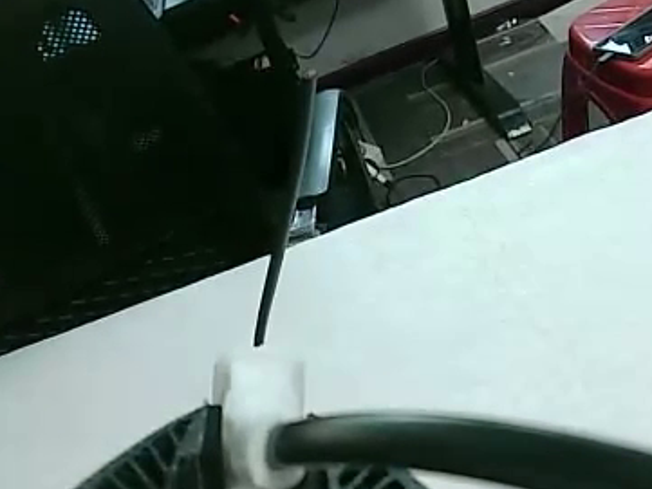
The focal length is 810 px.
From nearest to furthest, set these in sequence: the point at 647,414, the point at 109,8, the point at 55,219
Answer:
the point at 647,414, the point at 109,8, the point at 55,219

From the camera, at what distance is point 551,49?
2.14 meters

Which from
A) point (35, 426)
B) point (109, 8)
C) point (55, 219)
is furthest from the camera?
point (55, 219)

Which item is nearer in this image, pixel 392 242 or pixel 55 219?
pixel 392 242

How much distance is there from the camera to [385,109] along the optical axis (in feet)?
7.13

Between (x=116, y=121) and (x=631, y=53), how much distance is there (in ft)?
2.76

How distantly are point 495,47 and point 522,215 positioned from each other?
189.7 cm

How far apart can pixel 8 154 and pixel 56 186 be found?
5.2cm

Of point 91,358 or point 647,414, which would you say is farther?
point 91,358

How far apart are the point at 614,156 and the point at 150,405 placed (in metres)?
0.28

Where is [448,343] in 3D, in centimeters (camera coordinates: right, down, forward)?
(5.8, 4.7, 38.3)

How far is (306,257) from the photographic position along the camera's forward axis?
1.552 ft

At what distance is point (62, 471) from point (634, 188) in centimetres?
32.5

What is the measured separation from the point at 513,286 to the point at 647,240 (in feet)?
0.22

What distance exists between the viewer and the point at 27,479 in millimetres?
393

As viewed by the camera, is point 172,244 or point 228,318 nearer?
point 228,318

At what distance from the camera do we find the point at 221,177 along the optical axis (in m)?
0.76

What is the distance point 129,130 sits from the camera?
713 mm

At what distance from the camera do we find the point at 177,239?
31.29 inches

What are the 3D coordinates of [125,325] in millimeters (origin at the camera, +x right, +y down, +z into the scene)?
(-119, 48, 475)

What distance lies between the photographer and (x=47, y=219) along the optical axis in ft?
2.49

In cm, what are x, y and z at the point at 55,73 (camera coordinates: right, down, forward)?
(-21.6, -13.6, 65.7)

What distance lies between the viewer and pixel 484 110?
201.1 cm
